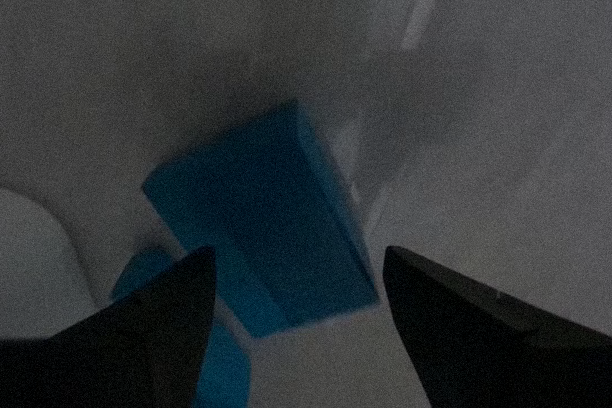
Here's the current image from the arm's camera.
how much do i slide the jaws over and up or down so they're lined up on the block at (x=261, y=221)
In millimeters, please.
Left by 11 mm / up by 14 mm.
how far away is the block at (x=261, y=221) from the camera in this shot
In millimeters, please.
108 mm.
